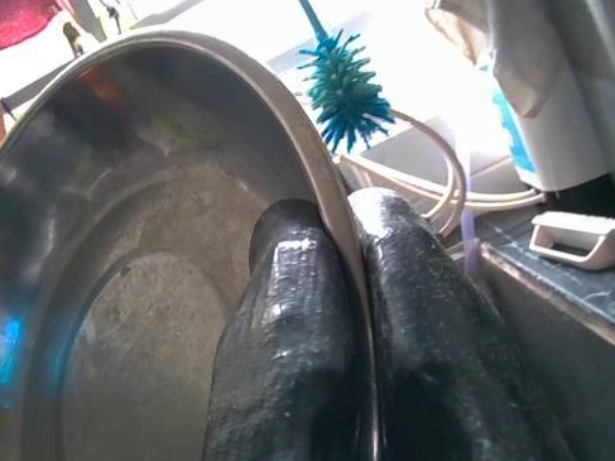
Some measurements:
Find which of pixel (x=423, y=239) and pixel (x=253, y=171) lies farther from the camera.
pixel (x=253, y=171)

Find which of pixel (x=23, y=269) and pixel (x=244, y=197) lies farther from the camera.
pixel (x=23, y=269)

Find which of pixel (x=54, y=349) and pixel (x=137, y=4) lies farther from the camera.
pixel (x=137, y=4)

